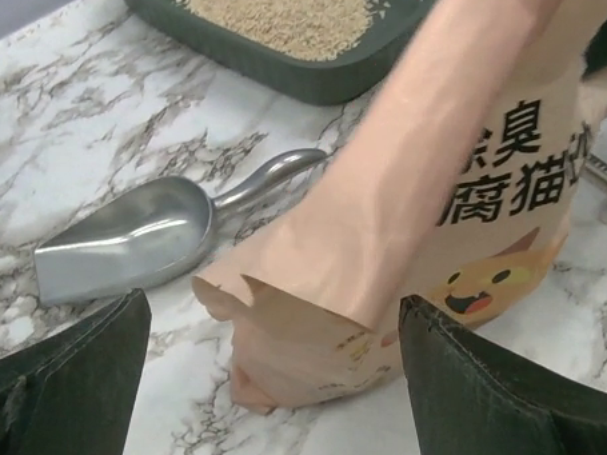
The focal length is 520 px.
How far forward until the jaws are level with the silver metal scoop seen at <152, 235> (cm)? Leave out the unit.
19.4

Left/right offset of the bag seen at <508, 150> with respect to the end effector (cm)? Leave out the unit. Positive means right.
8.8

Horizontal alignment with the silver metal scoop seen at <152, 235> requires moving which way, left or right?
left

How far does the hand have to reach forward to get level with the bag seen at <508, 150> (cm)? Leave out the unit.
7.2

